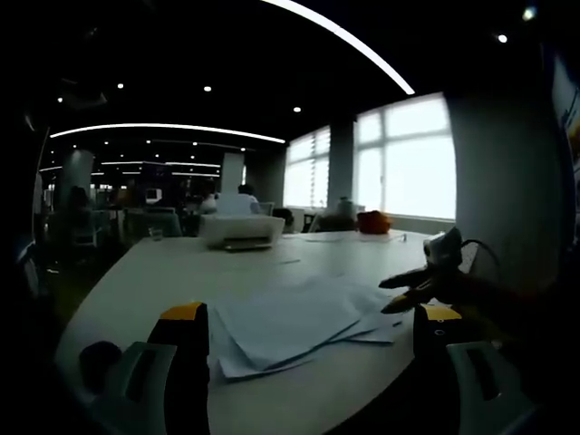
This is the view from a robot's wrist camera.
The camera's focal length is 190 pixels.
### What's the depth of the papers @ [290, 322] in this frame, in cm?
Roughly 32.2 centimeters.

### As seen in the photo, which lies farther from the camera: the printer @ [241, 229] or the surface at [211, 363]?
The printer @ [241, 229], it's more distant.

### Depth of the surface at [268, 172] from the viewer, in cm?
Maybe 565.9 centimeters.

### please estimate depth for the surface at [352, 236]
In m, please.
The depth is 1.484 meters.

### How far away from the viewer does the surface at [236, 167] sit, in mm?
About 5407 millimeters from the camera.

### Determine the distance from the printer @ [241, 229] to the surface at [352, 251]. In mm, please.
Somewhere around 569 millimeters.

